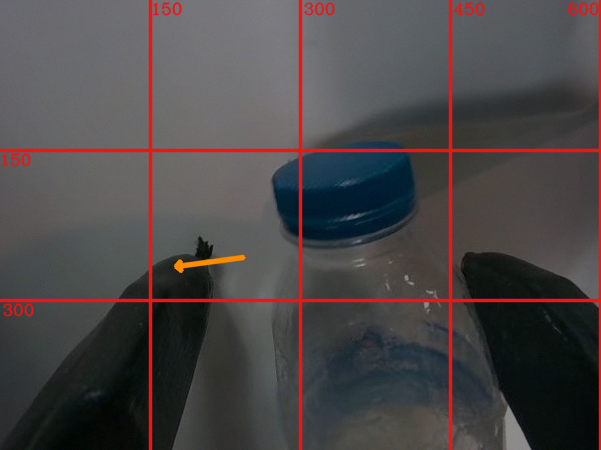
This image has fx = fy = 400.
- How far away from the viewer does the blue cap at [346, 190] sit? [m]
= 0.070
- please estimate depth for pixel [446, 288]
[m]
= 0.087
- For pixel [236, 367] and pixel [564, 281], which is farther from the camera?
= pixel [236, 367]
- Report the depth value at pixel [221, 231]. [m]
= 0.104
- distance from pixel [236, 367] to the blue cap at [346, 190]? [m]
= 0.067
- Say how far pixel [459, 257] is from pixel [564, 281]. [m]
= 0.037
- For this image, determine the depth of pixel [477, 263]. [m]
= 0.092
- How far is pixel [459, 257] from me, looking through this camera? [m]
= 0.112
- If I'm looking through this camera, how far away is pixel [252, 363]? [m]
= 0.112
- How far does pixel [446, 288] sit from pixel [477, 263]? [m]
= 0.012
